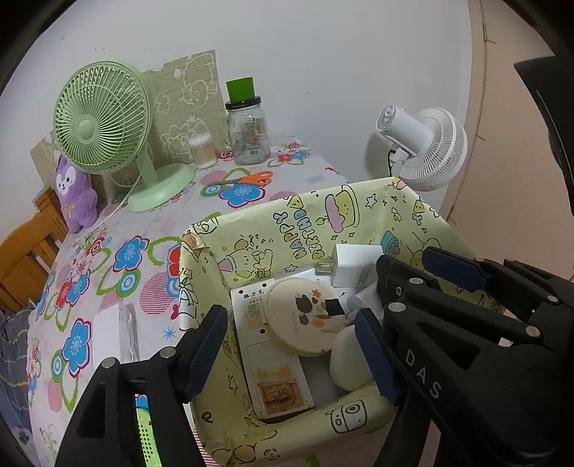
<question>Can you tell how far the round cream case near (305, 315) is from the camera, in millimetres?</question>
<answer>That's 173 millimetres.</answer>
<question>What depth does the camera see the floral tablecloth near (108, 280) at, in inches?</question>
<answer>The depth is 10.1 inches.</answer>
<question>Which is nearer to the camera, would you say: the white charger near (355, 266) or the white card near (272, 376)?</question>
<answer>That would be the white card.</answer>
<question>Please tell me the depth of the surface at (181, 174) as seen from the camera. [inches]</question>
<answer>The surface at (181, 174) sits about 16.3 inches away.</answer>
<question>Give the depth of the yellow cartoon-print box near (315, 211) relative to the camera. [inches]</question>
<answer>Maybe 7.1 inches.</answer>
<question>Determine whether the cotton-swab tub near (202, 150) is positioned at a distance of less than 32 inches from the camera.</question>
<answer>yes</answer>
